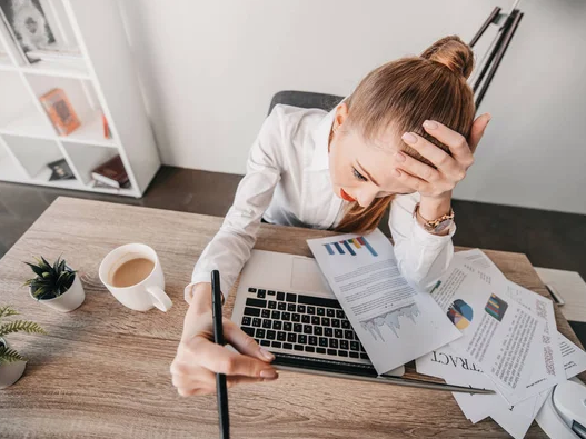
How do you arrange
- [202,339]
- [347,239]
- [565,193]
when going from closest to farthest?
[202,339] → [347,239] → [565,193]

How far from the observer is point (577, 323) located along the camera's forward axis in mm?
1166

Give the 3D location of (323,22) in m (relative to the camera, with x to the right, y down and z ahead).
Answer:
(0.15, -0.95, 1.49)

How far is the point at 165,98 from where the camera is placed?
1.88 metres

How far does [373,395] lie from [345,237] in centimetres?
37

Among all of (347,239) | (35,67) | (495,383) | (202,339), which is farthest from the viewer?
(35,67)

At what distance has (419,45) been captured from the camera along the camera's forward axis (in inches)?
59.8

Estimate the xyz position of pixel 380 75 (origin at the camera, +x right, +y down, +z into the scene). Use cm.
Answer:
(18, -30, 64)

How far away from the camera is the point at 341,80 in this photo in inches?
66.2

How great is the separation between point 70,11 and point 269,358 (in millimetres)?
1588

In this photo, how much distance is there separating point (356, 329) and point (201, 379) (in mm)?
312

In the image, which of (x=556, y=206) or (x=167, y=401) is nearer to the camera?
(x=167, y=401)

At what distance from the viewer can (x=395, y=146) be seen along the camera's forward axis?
609 mm

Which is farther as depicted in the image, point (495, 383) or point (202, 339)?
point (495, 383)

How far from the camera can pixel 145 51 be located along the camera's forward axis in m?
1.69

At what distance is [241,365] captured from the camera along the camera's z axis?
45 cm

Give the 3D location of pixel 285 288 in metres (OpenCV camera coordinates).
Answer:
(-0.02, 0.15, 0.69)

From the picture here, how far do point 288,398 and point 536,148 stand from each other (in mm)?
2139

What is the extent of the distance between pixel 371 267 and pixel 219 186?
157 cm

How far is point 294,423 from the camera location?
20.8 inches

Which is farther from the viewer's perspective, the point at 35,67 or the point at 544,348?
the point at 35,67

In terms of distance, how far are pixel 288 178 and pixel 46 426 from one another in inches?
30.9

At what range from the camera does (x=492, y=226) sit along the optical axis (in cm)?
205
